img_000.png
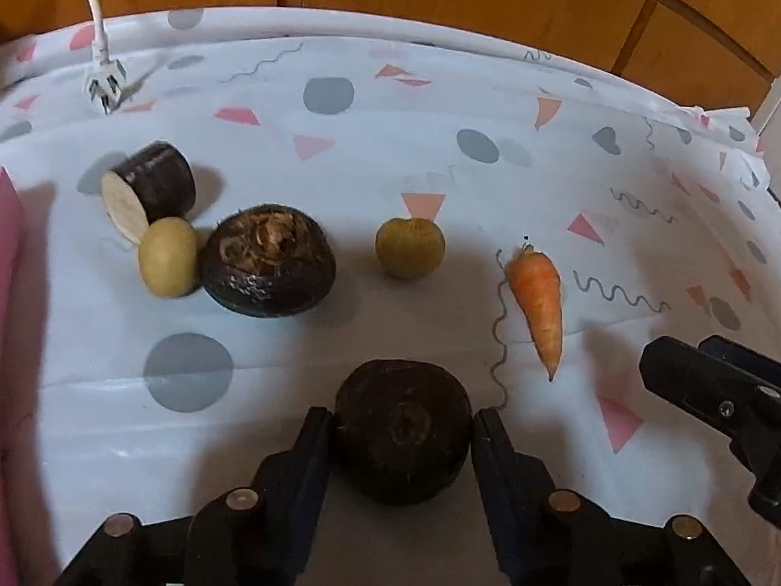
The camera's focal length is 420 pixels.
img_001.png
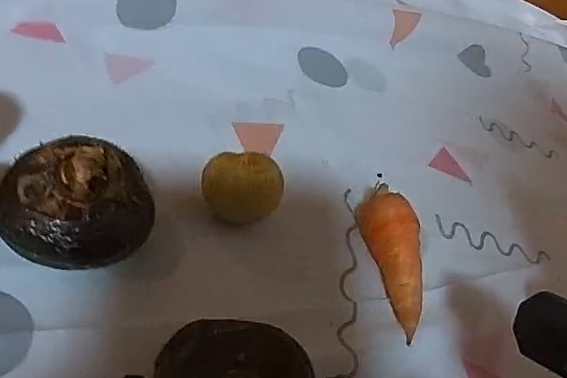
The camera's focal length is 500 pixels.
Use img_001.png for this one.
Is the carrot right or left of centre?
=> Right
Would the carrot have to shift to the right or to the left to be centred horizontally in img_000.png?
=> Left
